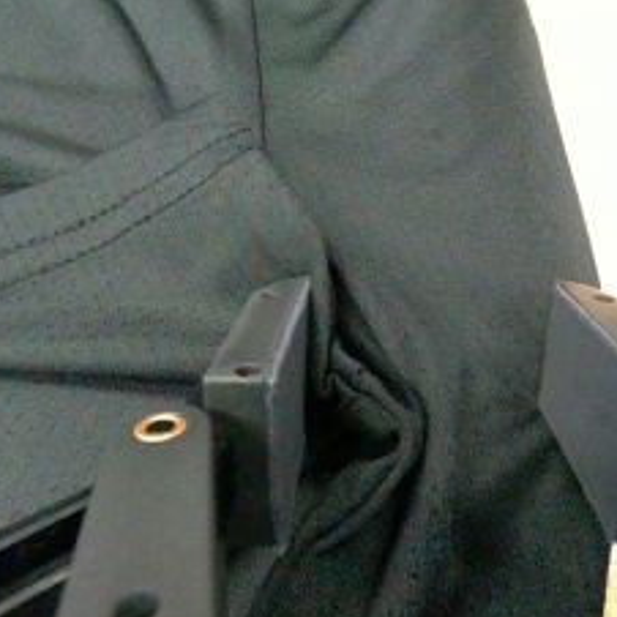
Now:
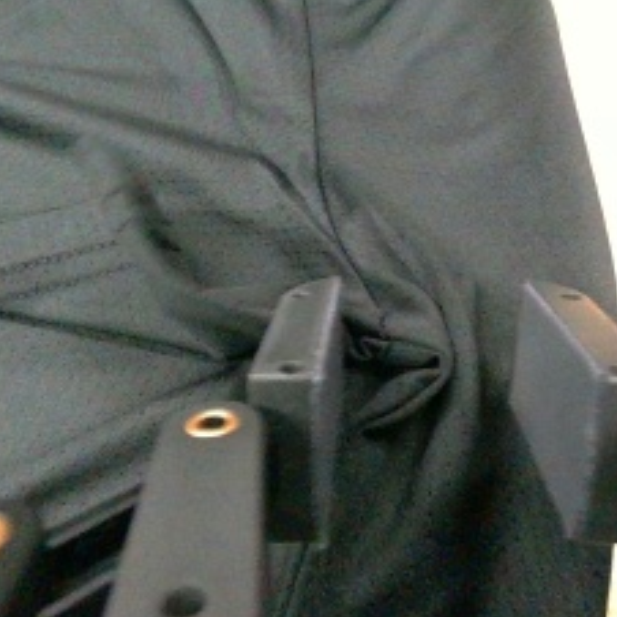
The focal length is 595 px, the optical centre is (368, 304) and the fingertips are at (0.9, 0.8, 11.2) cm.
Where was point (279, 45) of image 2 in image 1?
[223, 56]
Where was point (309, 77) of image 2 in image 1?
[259, 97]
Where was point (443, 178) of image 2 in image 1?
[418, 215]
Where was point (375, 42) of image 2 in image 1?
[335, 60]
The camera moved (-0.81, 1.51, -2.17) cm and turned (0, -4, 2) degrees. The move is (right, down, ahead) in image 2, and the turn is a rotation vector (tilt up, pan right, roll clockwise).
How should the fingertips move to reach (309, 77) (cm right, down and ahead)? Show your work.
In image 1: (259, 97)
Lens distortion: small
Without the rotation = (259, 97) rotated by (0, 4, -2) degrees = (294, 102)
Shift in y = 102 − 77 = 25 px
Pixels from centre = 102 − 304 = -202 px
Depth = (focal length × move down − pixels from centre × move ahead) / shift = (595 × 1.51 − (-202) × (-2.17)) / 25 = (898.45 − 438.34) / 25 = 460.11 / 25 = 18.4 cm
Right of the camera = (x − centre x) × depth / focal length = (309 − 368) × 18.4 / 595 = -1.8 cm
Down from the camera = (y − centre y) × depth / focal length = (77 − 304) × 18.4 / 595 = -7.0 cm
Offset = (right, down, depth) − fingertips = (-1.8, -7.0, 18.4) − (0.9, 0.8, 11.2) = (-2.7, -7.8, 7.2) cm
Between the fingers? no
